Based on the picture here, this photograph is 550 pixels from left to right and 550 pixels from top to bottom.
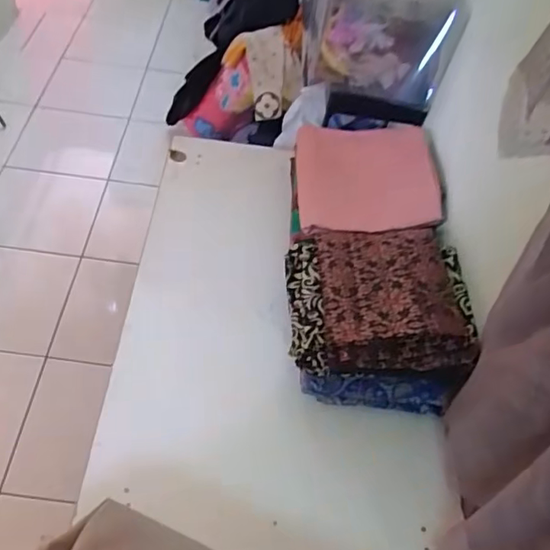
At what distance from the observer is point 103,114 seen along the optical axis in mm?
2265

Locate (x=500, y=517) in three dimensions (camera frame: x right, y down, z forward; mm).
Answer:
(222, 241, 556)

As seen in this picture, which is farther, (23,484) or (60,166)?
(60,166)

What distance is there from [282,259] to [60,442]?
0.898 metres

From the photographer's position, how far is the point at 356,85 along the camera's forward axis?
105.2cm

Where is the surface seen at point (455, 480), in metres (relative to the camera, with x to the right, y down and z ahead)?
(0.230, 0.265, 0.718)

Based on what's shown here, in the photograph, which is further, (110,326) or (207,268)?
(110,326)

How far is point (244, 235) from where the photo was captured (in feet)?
3.082

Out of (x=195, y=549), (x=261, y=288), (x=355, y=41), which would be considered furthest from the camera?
(x=355, y=41)

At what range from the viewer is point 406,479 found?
0.735 meters

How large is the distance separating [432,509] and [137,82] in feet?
7.335

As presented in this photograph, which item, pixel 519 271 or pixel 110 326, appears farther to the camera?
pixel 110 326

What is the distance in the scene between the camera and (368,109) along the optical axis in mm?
1086

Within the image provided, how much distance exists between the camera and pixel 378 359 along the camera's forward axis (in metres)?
0.716

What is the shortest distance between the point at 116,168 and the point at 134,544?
170.7 centimetres

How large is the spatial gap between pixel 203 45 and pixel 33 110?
0.761 meters

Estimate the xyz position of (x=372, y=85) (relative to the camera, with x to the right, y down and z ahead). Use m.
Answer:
(0.180, -0.354, 1.078)

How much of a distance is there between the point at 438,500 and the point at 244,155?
698mm

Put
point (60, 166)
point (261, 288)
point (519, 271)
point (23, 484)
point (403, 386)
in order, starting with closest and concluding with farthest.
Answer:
point (519, 271)
point (403, 386)
point (261, 288)
point (23, 484)
point (60, 166)

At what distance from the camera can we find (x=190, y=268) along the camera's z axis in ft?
2.932

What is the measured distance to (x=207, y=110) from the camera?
1.959m

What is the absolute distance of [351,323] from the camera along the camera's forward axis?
0.730m

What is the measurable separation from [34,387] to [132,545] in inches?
44.36
